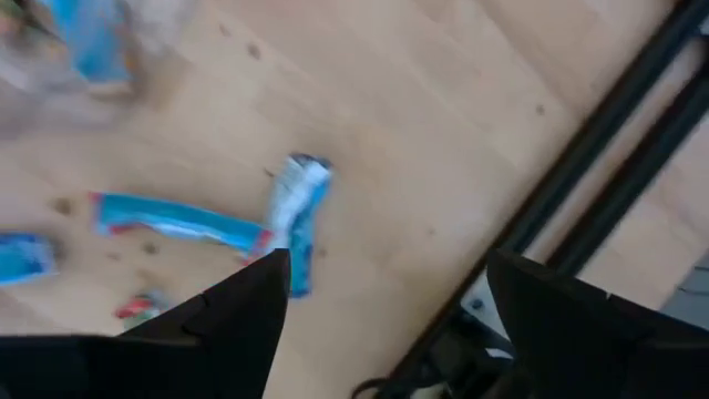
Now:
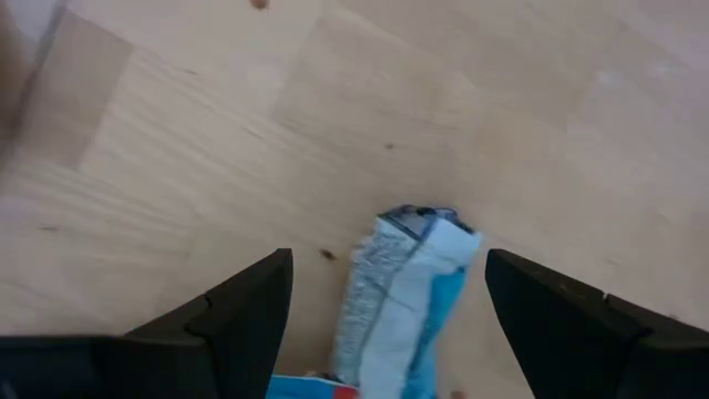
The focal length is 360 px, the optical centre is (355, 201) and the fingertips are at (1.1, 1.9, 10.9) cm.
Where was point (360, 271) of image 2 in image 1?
[280, 180]
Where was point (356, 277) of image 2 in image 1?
[277, 183]
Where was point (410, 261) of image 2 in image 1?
[302, 179]
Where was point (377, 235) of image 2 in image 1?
[289, 165]
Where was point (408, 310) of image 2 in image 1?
[298, 200]
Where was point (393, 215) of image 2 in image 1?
[296, 157]
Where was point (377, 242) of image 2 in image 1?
[288, 167]
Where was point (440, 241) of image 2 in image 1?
[314, 171]
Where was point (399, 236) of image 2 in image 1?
[298, 166]
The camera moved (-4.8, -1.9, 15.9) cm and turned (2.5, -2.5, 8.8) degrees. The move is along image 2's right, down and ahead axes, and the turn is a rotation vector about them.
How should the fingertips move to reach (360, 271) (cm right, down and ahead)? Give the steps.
Same point in image 1: (280, 180)
Lens distortion: small
With the camera's turn undone = (280, 180) rotated by (-2.5, 2.5, -8.8) degrees = (295, 206)
Parallax in x = 295 - 360 = -65 px
Pixels from centre = 295 - 355 = -60 px
Depth = (focal length · move right - pixels from centre · move ahead) / parallax = (360 · (-4.8) - (-60) · 15.9) / (-65) = (-1728 - (-954)) / (-65) = -774 / (-65) = 11.9 cm
Right of the camera = (x - centre x) · depth / focal length = (360 - 355) · 11.9 / 360 = 0.2 cm
Down from the camera = (y - centre y) · depth / focal length = (271 - 201) · 11.9 / 360 = 2.3 cm
From the fingertips = (right, down, depth) - fingertips = (0.2, 2.3, 11.9) - (1.1, 1.9, 10.9) = (-0.9, 0.4, 1.0) cm
Is that point where the fingertips would close? maybe
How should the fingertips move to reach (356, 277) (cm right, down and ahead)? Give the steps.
Same point in image 1: (277, 183)
Lens distortion: small
With the camera's turn undone = (277, 183) rotated by (-2.5, 2.5, -8.8) degrees = (293, 210)
Parallax in y = 210 - 277 = -67 px
Pixels from centre = 210 - 201 = 9 px
Depth = (focal length · move down - pixels from centre · move ahead) / parallax = (360 · (-1.9) - 9 · 15.9) / (-67) = (-684 - 143.1) / (-67) = -827.1 / (-67) = 12.3 cm
Right of the camera = (x - centre x) · depth / focal length = (356 - 355) · 12.3 / 360 = 0.0 cm
Down from the camera = (y - centre y) · depth / focal length = (277 - 201) · 12.3 / 360 = 2.6 cm
From the fingertips = (right, down, depth) - fingertips = (0.0, 2.6, 12.3) - (1.1, 1.9, 10.9) = (-1.1, 0.7, 1.4) cm
Is that point where the fingertips would close? maybe
